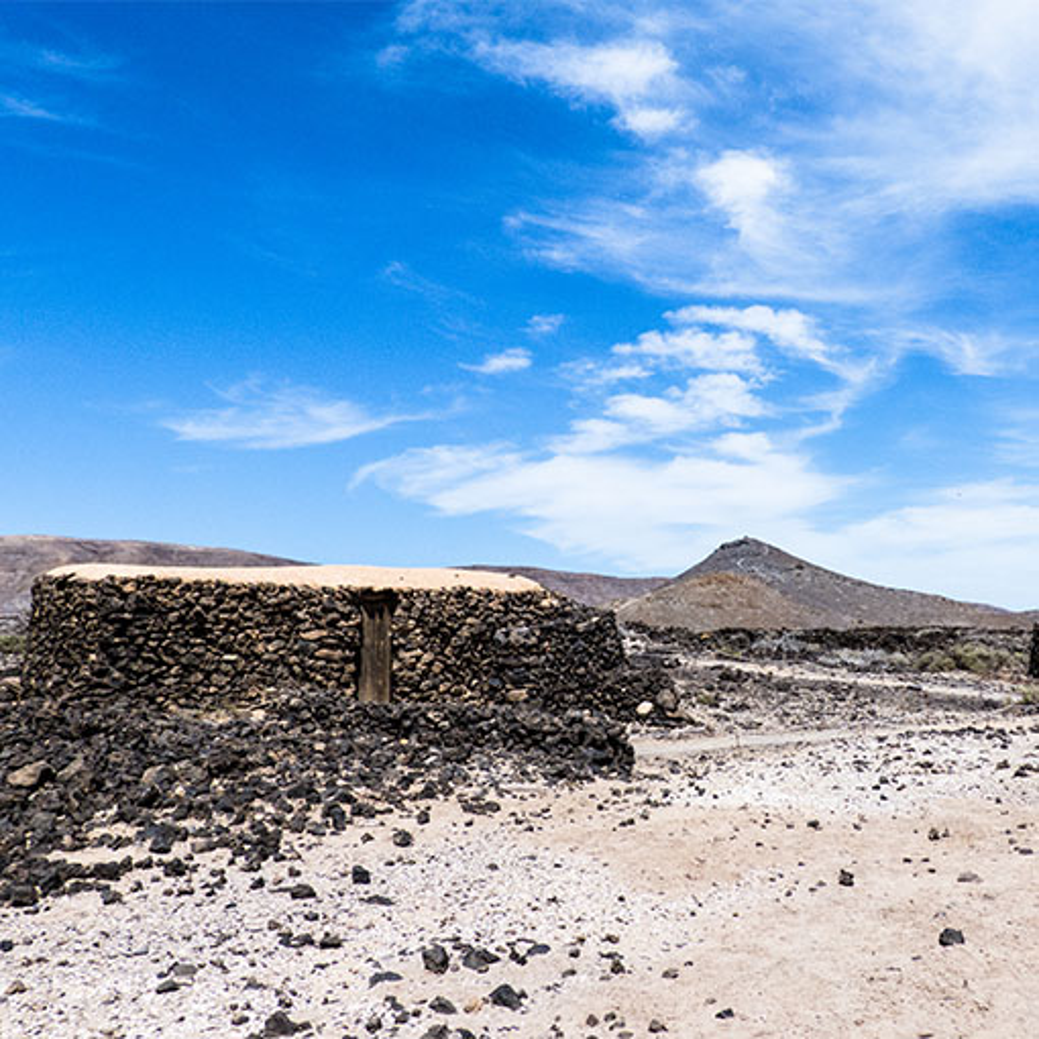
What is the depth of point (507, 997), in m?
6.332
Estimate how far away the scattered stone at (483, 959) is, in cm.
688.7
